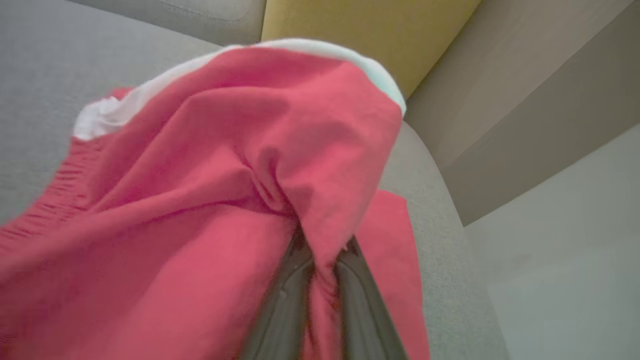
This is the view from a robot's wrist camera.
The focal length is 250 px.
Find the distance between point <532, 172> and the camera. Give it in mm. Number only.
453
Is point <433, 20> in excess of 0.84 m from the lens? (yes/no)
No
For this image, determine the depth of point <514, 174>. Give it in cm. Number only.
45.3
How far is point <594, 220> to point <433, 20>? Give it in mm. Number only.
436
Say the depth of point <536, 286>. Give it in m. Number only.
0.474
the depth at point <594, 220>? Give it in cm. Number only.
40.5
